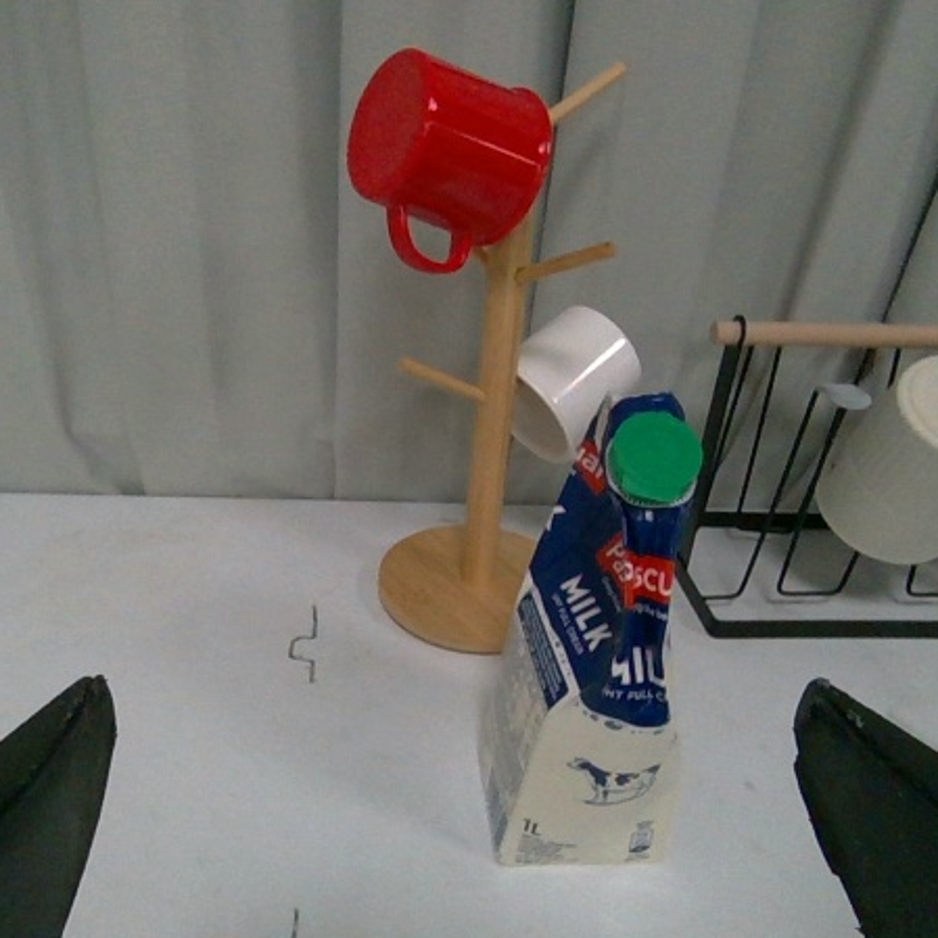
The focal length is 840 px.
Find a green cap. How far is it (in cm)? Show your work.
Location: (652, 456)
Opposite edges: (610, 443), (695, 471)
Size in pixels = √((695 - 610)² + (471 - 443)²) = 89 px
Physical size ≈ 2.9 cm
Distance from the camera = focal length × physical size / size in pixels = 840 × 2.9 / 89 = 27.4 cm
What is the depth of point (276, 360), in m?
0.558
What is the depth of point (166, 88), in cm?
45.4
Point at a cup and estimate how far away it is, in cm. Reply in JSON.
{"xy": [450, 147], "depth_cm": 35.3}
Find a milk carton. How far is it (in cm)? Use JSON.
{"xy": [579, 746], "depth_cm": 31.8}
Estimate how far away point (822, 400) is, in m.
0.460
